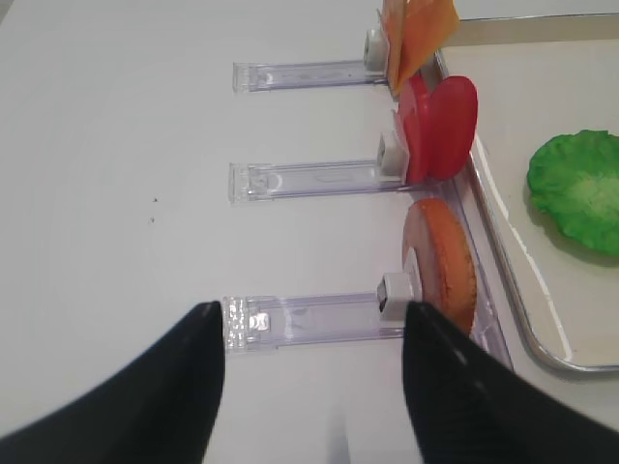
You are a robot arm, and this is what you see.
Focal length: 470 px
Operator: Tell me the sideways offset of the tray near 545,72 relative to the end effector. Report lengths in cm. Answer in a sentence.
Robot: Relative to the jaws, the side-to-side position of the tray near 545,72 is 23.3 cm to the right.
Operator: How much do I need to move up or down, in my own frame, to center the gripper on the tray near 545,72, in cm? Answer in a sentence.
Robot: In the gripper frame, the vertical correction needed to align with the tray near 545,72 is 2.5 cm up.
Operator: How much reach is still needed along the approach axis to get level with the tray near 545,72, in cm? Answer in a sentence.
Robot: The approach-axis offset between the TCP and the tray near 545,72 is 38.0 cm.
